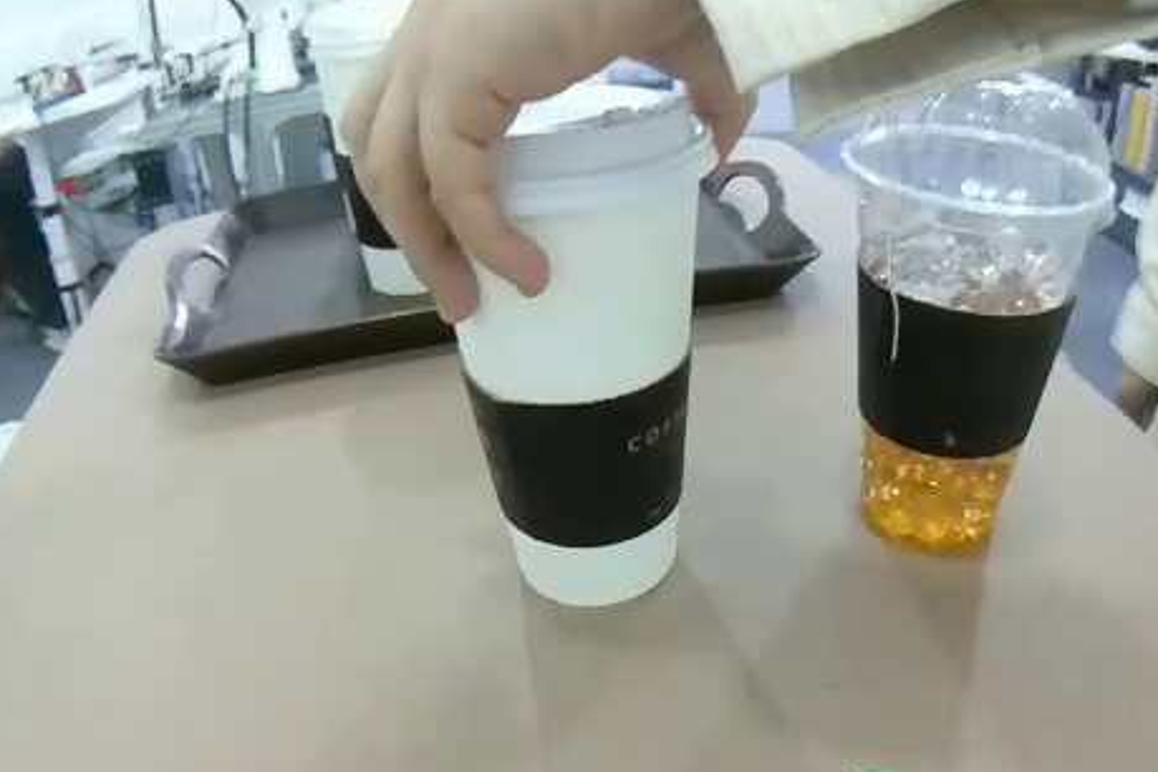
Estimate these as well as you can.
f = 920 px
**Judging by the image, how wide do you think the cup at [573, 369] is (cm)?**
7.1

